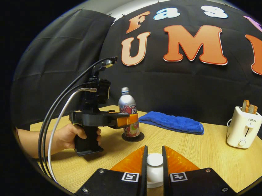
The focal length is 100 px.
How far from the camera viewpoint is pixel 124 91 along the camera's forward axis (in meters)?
0.305

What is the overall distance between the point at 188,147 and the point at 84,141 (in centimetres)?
34.2

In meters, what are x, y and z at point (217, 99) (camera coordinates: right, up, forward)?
(0.451, 0.000, 0.371)

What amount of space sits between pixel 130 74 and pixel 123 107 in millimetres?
534

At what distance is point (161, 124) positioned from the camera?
0.466 meters

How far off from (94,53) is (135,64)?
0.569m

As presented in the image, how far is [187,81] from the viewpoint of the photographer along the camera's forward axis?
48.0 cm

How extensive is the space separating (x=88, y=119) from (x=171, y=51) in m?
0.589

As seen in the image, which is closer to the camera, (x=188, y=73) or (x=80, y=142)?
(x=80, y=142)

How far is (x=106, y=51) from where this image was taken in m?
0.968

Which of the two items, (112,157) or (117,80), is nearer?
(112,157)

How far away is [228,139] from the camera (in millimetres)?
204

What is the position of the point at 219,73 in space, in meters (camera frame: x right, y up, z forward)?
(0.435, 0.156, 0.335)

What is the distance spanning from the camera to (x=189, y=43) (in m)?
0.410

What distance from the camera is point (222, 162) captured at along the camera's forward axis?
132mm

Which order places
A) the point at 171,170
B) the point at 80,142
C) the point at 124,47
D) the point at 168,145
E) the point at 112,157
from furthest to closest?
the point at 124,47, the point at 168,145, the point at 112,157, the point at 80,142, the point at 171,170

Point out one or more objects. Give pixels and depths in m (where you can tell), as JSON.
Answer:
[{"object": "teacup lid", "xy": [155, 170]}, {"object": "coaster", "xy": [133, 139], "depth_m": 0.359}]

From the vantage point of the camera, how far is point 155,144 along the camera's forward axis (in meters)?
0.322
